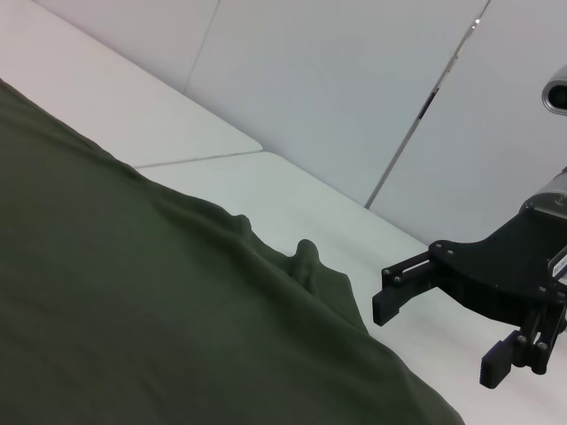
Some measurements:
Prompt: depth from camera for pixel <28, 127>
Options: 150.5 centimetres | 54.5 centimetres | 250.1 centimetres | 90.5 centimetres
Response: 54.5 centimetres

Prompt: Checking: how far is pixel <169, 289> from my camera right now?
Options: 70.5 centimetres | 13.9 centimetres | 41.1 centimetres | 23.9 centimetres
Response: 41.1 centimetres

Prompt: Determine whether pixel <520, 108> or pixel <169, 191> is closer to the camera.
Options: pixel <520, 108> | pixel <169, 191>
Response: pixel <169, 191>

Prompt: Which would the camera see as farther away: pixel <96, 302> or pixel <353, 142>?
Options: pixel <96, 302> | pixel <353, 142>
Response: pixel <353, 142>

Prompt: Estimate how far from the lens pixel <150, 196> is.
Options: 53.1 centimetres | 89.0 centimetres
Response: 53.1 centimetres

